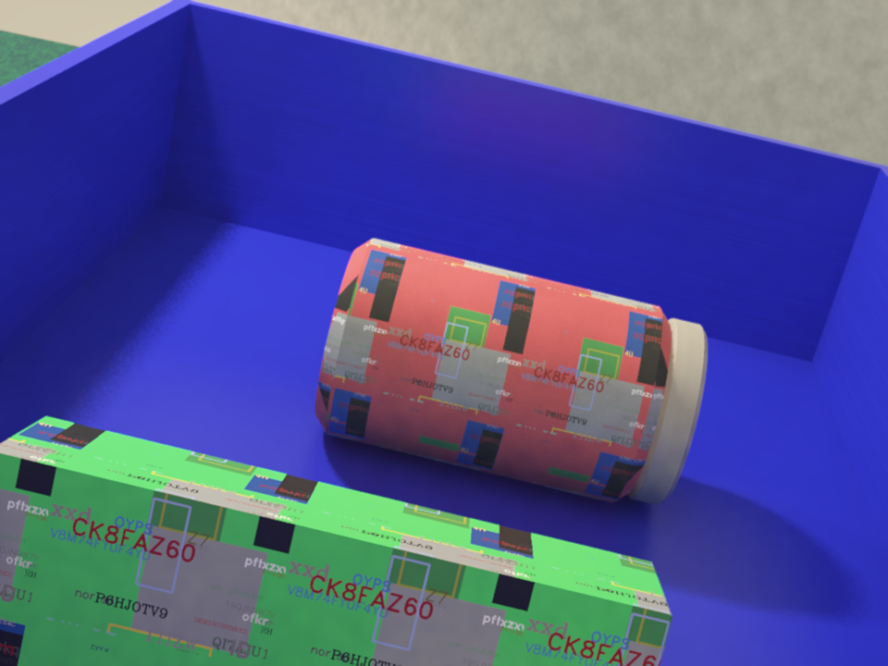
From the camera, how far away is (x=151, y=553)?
32.6cm

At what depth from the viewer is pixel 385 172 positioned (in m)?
0.760

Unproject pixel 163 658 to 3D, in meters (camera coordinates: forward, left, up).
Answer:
(0.330, 0.068, -0.079)

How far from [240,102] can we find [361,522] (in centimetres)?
46.0

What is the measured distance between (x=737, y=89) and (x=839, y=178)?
363.1 cm

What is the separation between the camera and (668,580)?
52.1cm

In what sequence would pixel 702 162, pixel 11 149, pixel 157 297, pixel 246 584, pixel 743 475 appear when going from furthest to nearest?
pixel 702 162 → pixel 157 297 → pixel 743 475 → pixel 11 149 → pixel 246 584

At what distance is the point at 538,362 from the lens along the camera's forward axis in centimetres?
52.3

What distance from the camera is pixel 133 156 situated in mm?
696

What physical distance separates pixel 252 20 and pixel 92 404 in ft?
0.898

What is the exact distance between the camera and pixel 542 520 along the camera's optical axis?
543 mm

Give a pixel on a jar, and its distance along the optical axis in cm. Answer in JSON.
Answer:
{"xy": [511, 375], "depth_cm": 52.2}

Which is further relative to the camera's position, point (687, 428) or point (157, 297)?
point (157, 297)

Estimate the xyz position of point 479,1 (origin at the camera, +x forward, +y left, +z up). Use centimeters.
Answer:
(495.4, -12.9, 120.6)

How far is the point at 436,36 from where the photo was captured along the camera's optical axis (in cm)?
513.2

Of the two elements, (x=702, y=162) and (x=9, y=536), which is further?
(x=702, y=162)

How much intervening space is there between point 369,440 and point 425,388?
0.041 metres

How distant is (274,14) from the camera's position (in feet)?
19.014
